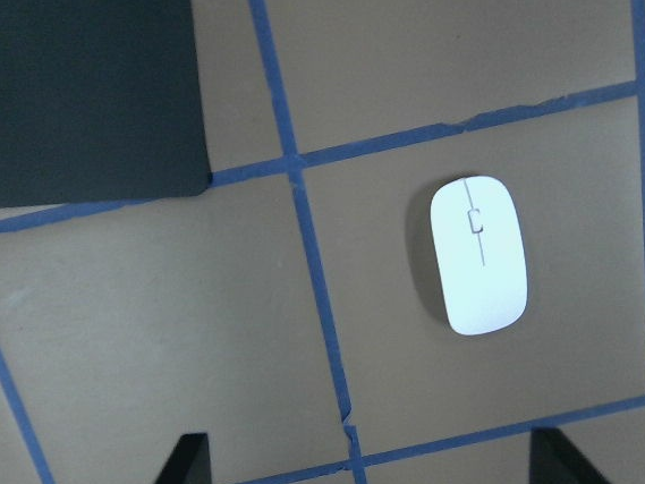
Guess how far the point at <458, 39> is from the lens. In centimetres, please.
33.8
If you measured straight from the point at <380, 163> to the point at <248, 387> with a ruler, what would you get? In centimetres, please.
19.2
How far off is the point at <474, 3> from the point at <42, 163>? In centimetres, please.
29.9
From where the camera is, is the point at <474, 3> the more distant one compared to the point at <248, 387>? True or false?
false
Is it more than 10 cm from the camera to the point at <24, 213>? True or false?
true
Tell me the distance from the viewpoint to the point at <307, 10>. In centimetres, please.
33.1
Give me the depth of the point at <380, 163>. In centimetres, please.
35.6
